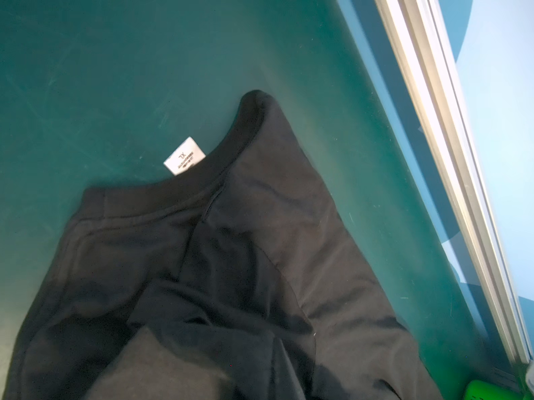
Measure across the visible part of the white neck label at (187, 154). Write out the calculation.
Actual size ≈ 3.1 cm
Edge pixels: (169, 170), (198, 145)
Apparent size = √((198 − 169)² + (170 − 145)²) = 38 px
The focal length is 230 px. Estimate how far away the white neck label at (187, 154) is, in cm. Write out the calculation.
Distance = focal length × actual size ÷ apparent size = 230 × 3.1 ÷ 38 = 18.8 cm
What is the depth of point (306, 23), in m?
0.241
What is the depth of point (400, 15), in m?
0.203
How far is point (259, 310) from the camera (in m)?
0.218
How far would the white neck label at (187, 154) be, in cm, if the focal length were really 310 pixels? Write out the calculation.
Distance = focal length × actual size ÷ apparent size = 310 × 3.1 ÷ 38 = 25.3 cm
